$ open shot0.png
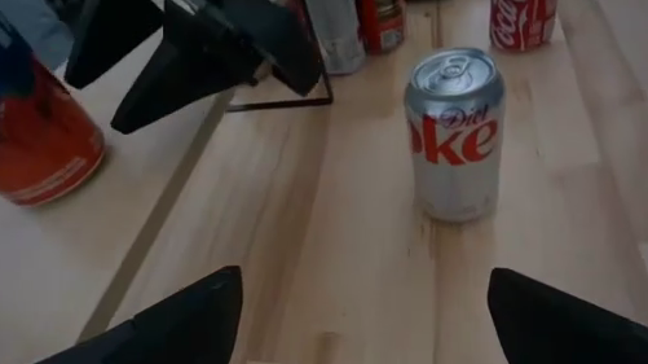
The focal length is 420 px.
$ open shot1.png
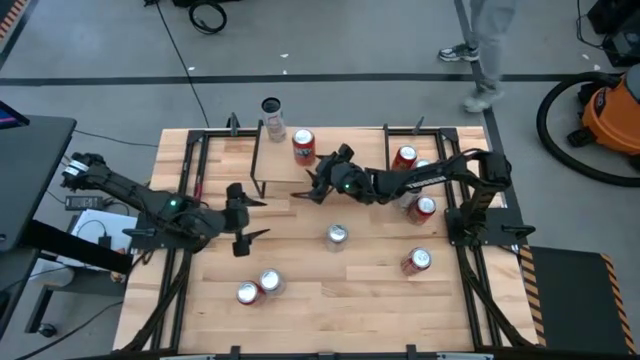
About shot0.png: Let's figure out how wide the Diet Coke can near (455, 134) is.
That'd be about 6.1 cm.
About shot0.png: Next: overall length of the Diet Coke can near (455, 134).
Approximately 12.8 cm.
